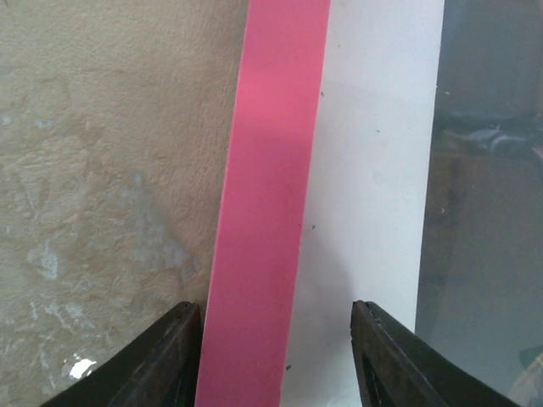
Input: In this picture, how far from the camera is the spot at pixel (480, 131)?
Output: 11.1 centimetres.
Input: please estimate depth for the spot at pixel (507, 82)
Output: 11.3 centimetres.
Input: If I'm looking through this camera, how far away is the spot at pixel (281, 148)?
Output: 8.0 centimetres.
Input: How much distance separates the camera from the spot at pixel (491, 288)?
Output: 11.0 centimetres.
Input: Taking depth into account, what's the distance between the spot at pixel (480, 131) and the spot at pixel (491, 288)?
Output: 5.3 centimetres.
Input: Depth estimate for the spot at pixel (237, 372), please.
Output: 7.9 centimetres.
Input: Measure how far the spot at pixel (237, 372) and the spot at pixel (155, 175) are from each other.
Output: 5.8 centimetres.
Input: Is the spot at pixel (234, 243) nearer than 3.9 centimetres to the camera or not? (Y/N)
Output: N.
